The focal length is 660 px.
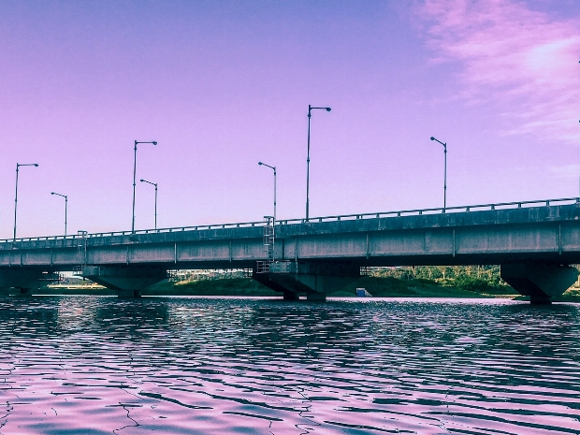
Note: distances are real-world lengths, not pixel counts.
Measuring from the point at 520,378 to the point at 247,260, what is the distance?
6052 cm

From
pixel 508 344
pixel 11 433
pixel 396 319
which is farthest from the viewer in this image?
pixel 396 319

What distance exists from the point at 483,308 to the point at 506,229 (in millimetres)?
8025

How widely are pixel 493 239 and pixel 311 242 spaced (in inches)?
753

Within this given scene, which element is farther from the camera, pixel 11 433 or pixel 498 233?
pixel 498 233

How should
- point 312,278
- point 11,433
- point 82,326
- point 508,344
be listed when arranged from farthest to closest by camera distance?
point 312,278 → point 82,326 → point 508,344 → point 11,433

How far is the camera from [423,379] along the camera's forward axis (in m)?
13.0

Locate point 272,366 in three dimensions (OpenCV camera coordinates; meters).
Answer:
(-0.40, 3.50, 15.42)

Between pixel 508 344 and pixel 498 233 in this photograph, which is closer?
pixel 508 344

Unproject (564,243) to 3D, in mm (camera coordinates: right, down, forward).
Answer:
(21718, 2089, 51670)

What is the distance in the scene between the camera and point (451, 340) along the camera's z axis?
23062 mm

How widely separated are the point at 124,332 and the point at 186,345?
6714 millimetres

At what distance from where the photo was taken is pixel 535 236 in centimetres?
5327

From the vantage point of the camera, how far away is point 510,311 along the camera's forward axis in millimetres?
51805

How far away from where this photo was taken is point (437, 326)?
32.3m

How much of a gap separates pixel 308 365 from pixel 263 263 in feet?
181

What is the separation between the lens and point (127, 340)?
22392mm

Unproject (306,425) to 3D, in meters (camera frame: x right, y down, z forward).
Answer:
(0.22, 2.74, 8.59)

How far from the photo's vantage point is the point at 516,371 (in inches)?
561

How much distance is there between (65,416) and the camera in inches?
359

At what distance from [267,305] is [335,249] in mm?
9498

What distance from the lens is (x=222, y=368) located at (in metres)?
15.0

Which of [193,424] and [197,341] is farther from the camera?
[197,341]
